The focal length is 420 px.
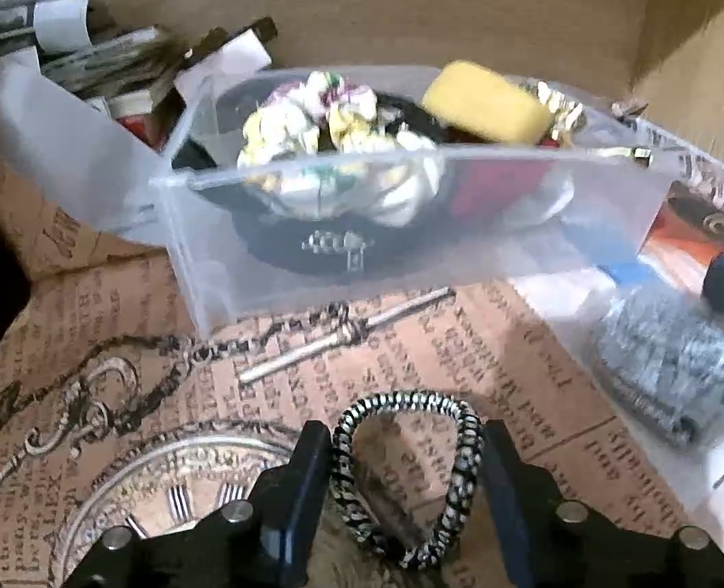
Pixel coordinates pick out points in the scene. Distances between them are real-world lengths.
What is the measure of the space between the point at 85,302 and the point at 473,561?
22.3cm

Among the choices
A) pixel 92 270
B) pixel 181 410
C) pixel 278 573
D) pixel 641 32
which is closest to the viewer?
pixel 278 573

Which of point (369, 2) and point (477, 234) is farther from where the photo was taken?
point (369, 2)

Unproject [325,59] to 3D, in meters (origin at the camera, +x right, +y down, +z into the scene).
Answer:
(-0.038, -0.217, 0.347)

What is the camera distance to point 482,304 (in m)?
0.189

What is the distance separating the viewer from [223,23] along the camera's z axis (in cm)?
30.0

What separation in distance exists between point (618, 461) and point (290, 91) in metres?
0.218

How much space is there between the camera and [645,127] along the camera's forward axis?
393 mm

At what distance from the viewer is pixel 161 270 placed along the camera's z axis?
0.217 meters

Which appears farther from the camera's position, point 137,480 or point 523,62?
point 523,62

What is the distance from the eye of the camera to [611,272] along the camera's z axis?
8.21 inches

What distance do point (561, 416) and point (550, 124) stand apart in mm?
142

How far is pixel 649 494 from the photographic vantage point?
0.110 meters

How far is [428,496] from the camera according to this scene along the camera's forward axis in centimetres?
12.0

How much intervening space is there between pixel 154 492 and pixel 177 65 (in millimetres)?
296

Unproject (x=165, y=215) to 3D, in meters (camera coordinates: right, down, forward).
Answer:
(-0.068, -0.028, 0.131)

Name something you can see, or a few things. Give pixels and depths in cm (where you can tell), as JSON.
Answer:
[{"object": "printed bench", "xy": [63, 363], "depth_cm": 16.7}, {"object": "black-and-white coil tie", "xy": [406, 480]}]

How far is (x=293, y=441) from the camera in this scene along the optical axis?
140mm
